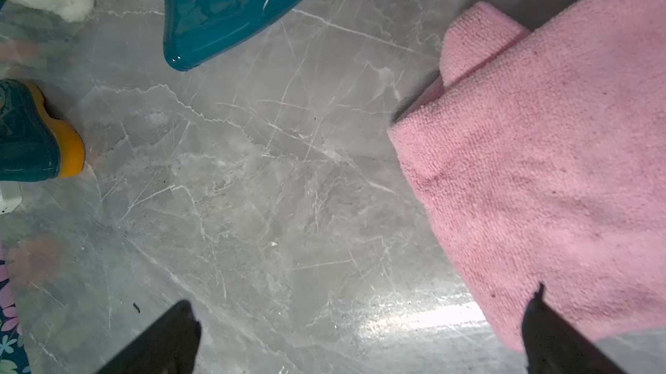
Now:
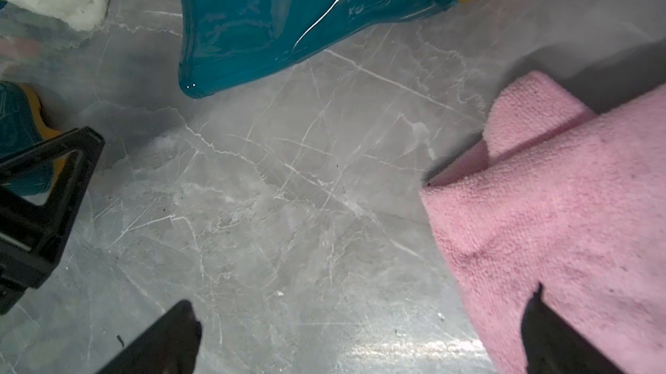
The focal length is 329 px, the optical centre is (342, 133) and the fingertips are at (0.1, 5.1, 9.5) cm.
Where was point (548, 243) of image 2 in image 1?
[497, 157]
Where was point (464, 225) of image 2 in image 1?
[424, 151]
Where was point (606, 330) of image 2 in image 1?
[550, 227]
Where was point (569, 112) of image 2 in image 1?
[509, 34]
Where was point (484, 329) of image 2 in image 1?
[449, 245]
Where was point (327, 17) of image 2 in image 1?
out of view
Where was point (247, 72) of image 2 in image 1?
[225, 38]
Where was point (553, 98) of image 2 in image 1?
[494, 23]
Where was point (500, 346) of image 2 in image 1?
[463, 257]
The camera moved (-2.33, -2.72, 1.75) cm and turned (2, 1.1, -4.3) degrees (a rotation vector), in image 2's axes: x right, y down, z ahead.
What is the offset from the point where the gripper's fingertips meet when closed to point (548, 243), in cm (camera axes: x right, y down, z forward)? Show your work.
In image 1: (497, 157)
Lens distortion: small, but non-square pixels can throw off triangulation
Estimated depth ≈ 16.9 cm
Right of the camera ≈ 10.6 cm
Down from the camera ≈ 5.3 cm
From the fingertips = (right, down, depth) − fingertips = (10.6, 5.3, 16.9) − (0.1, 5.1, 9.5) = (10.5, 0.2, 7.4) cm
Between the fingers? no
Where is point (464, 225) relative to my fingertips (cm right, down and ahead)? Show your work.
In image 1: (424, 151)
Lens distortion: small, but non-square pixels can throw off triangulation
Estimated depth ≈ 18.3 cm
Right of the camera ≈ 6.8 cm
Down from the camera ≈ 4.7 cm
From the fingertips = (right, down, depth) − fingertips = (6.8, 4.7, 18.3) − (0.1, 5.1, 9.5) = (6.7, -0.4, 8.8) cm
Between the fingers? no
